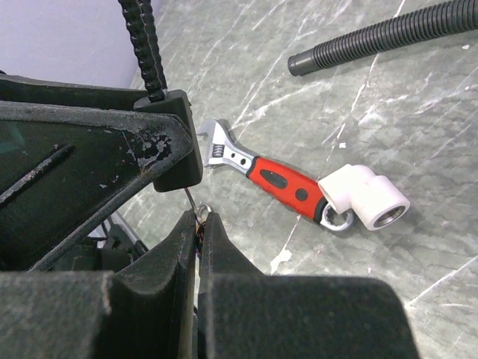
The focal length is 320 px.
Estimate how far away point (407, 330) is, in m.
0.031
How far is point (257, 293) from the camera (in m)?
0.032
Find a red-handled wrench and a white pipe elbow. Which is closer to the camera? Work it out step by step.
Red-handled wrench: pixel (289, 186), depth ≈ 33.5 cm
White pipe elbow: pixel (359, 191), depth ≈ 26.1 cm
Comparison: 26.1 < 33.5
Answer: white pipe elbow
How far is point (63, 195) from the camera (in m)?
0.102
